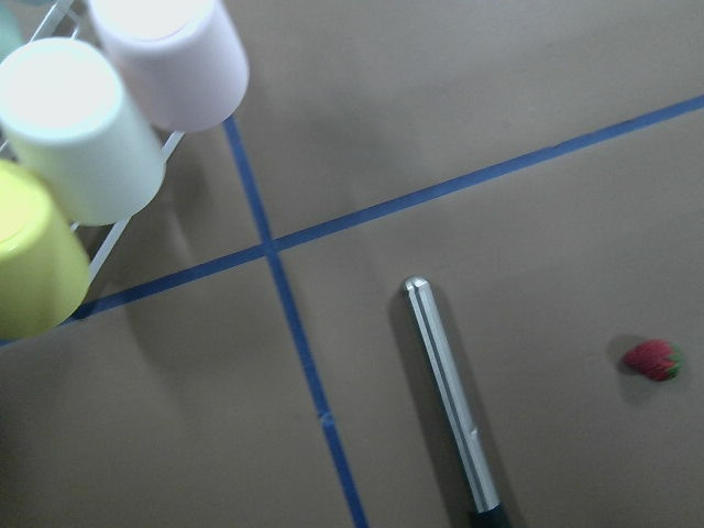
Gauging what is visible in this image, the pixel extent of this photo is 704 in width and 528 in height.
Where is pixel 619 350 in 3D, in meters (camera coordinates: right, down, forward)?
(0.206, 0.064, 0.395)

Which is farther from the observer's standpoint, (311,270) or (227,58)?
(311,270)

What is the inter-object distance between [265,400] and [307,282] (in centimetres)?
9.3

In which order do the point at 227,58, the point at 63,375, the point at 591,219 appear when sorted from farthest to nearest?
the point at 591,219, the point at 63,375, the point at 227,58

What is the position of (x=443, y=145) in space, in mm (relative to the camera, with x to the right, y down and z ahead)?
(71, -94, 397)

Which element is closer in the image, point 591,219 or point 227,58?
point 227,58

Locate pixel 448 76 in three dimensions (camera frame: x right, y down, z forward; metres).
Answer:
(0.075, -0.149, 0.400)

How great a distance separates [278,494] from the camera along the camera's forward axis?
0.377 meters

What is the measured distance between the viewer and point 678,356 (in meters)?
0.367

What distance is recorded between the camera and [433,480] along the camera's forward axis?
38.2 cm

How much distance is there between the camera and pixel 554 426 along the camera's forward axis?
389mm

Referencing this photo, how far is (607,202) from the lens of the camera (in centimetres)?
40.1

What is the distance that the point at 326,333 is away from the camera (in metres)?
0.385

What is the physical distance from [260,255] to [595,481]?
307 millimetres

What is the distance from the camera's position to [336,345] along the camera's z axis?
385mm

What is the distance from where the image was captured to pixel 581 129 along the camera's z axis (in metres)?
0.402

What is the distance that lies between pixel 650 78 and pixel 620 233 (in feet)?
0.420

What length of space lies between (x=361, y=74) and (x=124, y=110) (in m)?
0.203

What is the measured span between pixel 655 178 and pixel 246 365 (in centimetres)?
34.9

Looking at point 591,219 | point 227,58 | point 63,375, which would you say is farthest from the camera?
point 591,219

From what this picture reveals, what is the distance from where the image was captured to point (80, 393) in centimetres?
37.5

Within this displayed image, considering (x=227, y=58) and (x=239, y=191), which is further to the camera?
(x=239, y=191)

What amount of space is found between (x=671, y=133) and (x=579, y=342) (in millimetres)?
183
